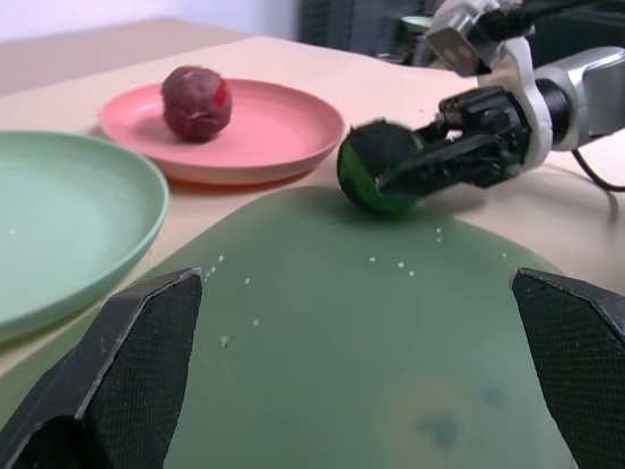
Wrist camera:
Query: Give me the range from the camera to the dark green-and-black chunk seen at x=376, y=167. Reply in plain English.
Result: The camera sees the dark green-and-black chunk seen at x=376, y=167 at a depth of 10.2 inches.
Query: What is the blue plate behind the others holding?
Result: That plate is pink; it holds a dark red ball-like object.
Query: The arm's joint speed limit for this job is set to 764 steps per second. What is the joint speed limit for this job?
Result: The joint speed limit is 764 steps per second.
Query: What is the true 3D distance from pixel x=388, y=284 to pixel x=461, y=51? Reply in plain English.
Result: The real-world distance between pixel x=388, y=284 and pixel x=461, y=51 is approximately 6.2 inches.
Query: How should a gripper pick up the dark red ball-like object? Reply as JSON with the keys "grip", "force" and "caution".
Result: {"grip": "close the fingers on opposite sides, around the middle", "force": "gentle at first, firmer only if it slips", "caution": "it is rounded and may roll, so avoid nudging it before closing"}
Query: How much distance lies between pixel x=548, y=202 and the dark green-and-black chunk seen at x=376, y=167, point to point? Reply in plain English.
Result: A string stretched from pixel x=548, y=202 to the dark green-and-black chunk seen at x=376, y=167 would measure 6.1 inches.
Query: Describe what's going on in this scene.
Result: Plates and a couple of rounded objects sit on a pale tabletop, seen from between two dark gripper fingers. Another robot arm reaches in from the right, with its black gripper at one of the rounded objects. The background is blurred.
